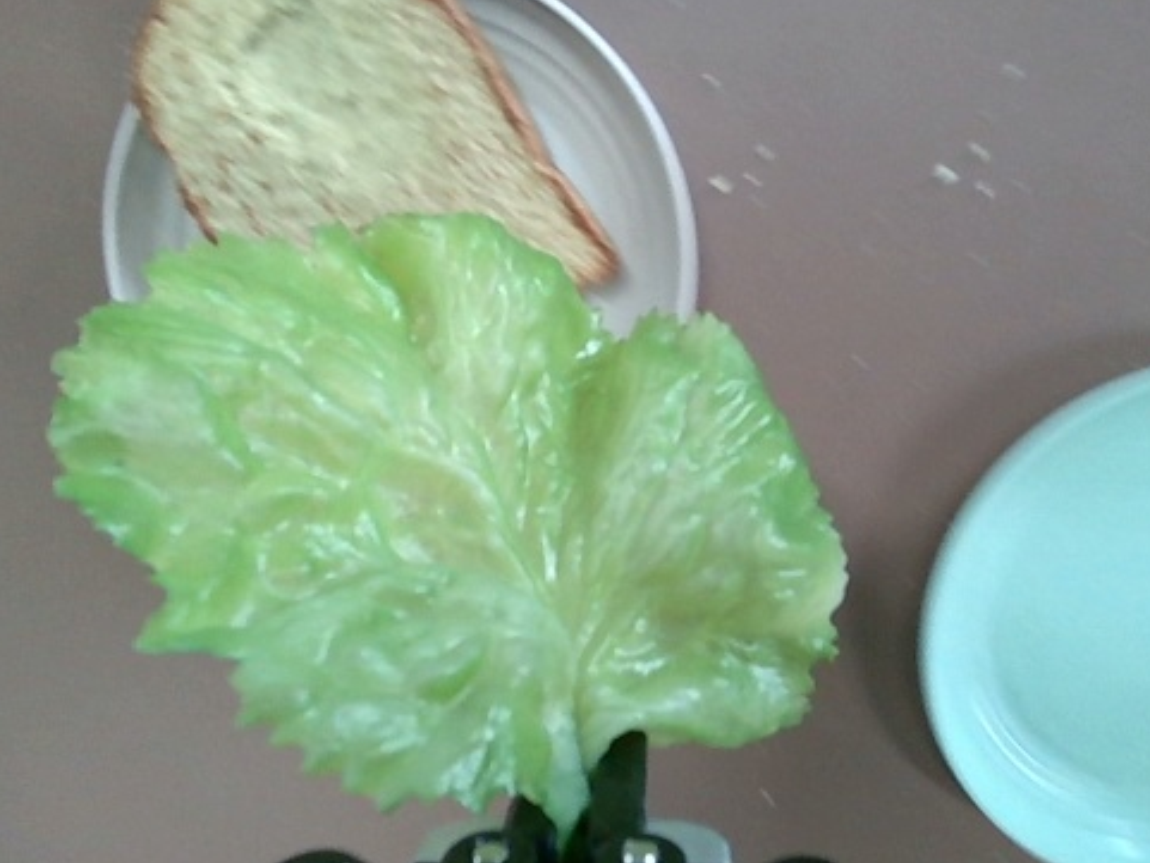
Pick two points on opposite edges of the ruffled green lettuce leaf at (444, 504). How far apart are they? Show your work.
Physical size ≈ 10.5 cm
Opposite edges: (319, 235), (583, 801)
Size in the image = √((583 - 319)² + (801 - 235)²) = 625 px
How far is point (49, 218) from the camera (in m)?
0.335
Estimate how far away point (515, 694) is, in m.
0.137
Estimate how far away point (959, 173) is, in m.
0.311
